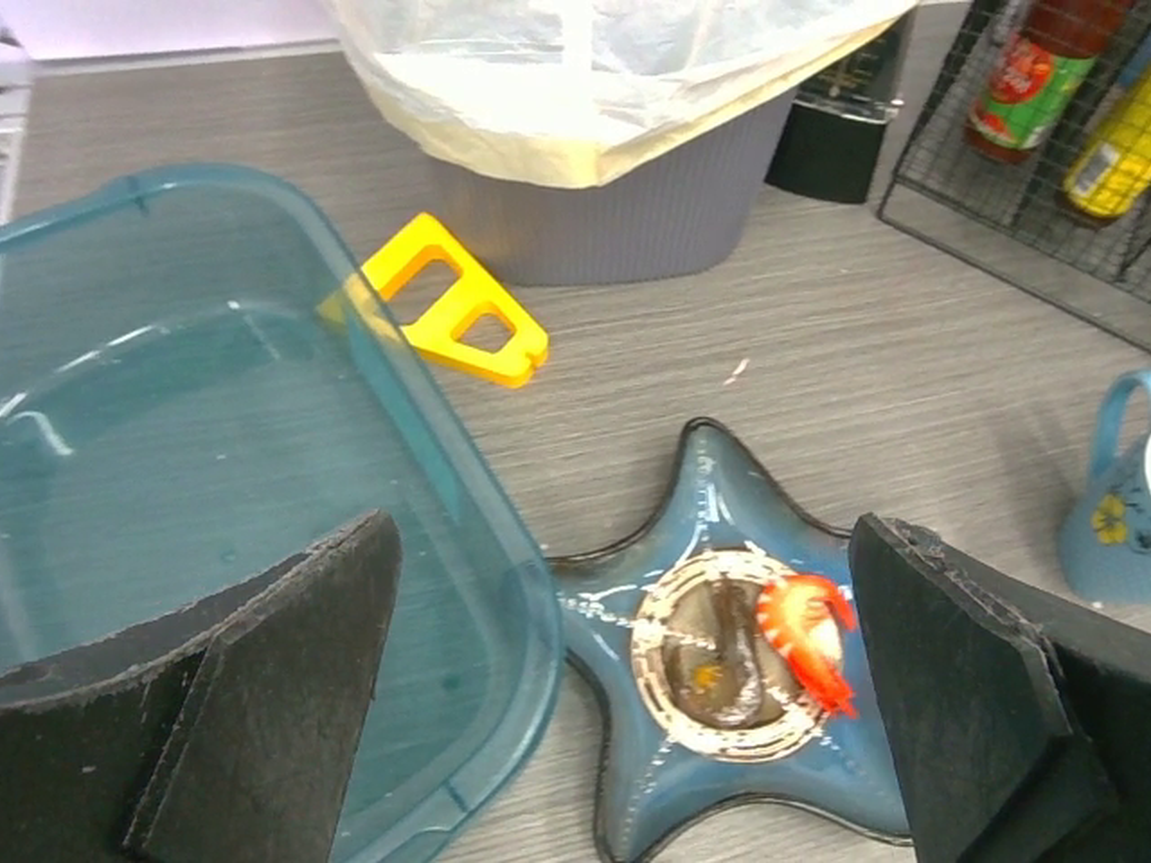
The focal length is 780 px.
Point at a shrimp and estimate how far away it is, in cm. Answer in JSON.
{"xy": [806, 633], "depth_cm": 38.7}
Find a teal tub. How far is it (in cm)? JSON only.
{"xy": [160, 488], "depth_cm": 41.5}
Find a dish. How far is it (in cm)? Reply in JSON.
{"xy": [734, 721], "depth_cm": 37.3}
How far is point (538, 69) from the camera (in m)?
0.310
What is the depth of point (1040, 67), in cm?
46.8
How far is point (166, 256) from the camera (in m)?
0.428
